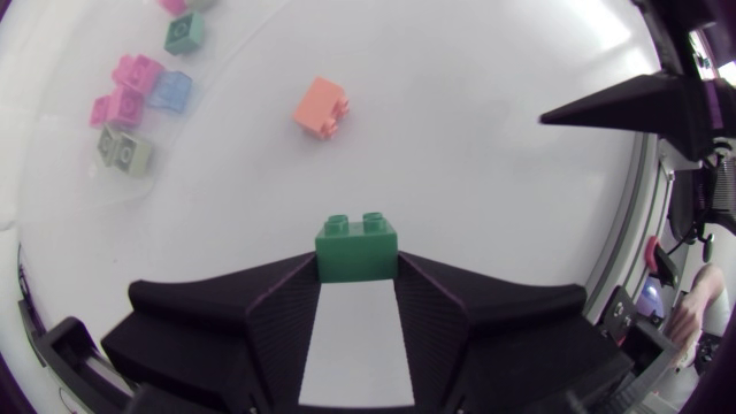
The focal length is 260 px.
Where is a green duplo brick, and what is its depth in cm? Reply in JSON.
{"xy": [358, 246], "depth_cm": 9.6}
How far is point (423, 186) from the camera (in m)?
0.176
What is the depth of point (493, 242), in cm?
17.4
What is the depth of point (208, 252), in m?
0.176
